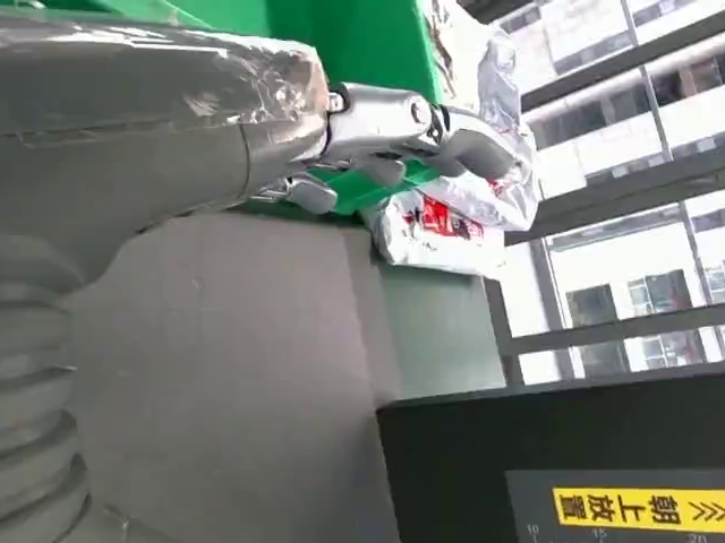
Operator: Estimate how far from the lens pixel [120, 373] is. Answer in cm. Leave out the unit.
Robot: 21.3
Operator: Does the gap between the lens and pixel [222, 436] exceed 10 centimeters? Write 1 for yes and 0 for no.
Robot: 1
Operator: Depth reading at pixel [190, 518] (cm)? Leave out the unit.
Robot: 22.6
Operator: Estimate depth: pixel [441, 456]. Answer in cm. Leave out the unit.
Robot: 33.1
Operator: Find the distance between pixel [101, 440] and pixel [120, 373]. Answer in cm. Leave out the unit.
Robot: 2.8
